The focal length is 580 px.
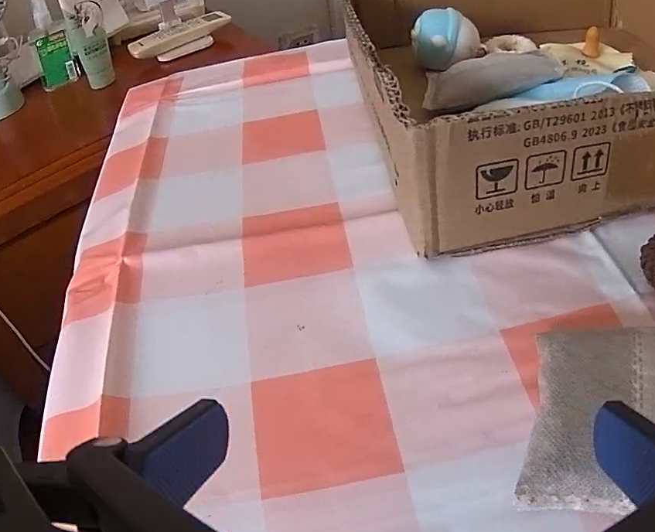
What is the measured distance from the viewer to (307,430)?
0.736 feet

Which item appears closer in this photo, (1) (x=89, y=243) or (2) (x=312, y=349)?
(2) (x=312, y=349)

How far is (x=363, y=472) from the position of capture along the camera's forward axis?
8.14 inches

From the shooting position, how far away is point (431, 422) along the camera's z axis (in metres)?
0.22

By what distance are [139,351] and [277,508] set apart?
105 millimetres

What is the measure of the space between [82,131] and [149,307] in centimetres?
37.4

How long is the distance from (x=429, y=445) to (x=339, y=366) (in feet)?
0.18

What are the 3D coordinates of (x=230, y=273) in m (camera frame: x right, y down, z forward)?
(-0.050, 0.004, 0.293)

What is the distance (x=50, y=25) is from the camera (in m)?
0.63

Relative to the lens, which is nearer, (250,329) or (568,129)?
(568,129)

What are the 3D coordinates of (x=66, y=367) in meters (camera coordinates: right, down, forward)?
(-0.133, 0.050, 0.266)

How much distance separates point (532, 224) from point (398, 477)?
142 millimetres

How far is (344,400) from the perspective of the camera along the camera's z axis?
23.2 cm

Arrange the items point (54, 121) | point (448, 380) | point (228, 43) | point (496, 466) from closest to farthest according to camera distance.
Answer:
point (496, 466), point (448, 380), point (54, 121), point (228, 43)

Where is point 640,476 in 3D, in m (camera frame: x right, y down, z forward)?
(0.064, 0.045, 0.102)

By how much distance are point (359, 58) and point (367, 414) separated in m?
0.24

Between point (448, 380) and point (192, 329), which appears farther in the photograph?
point (192, 329)

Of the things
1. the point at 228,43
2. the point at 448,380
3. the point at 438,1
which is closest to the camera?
the point at 448,380

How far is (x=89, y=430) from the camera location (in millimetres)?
231

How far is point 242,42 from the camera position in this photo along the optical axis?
0.69 metres

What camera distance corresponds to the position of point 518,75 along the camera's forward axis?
31.4cm

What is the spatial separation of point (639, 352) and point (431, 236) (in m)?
0.11

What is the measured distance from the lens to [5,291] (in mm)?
567
